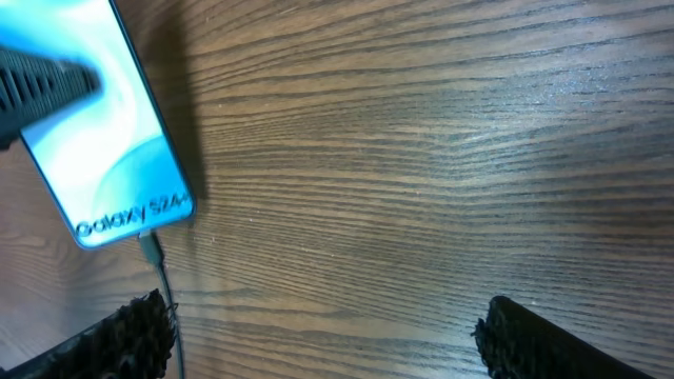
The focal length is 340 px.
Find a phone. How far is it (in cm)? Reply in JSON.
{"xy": [99, 145], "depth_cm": 20.5}
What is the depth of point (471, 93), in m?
0.139
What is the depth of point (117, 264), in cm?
33.2
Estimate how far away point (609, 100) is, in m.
0.115
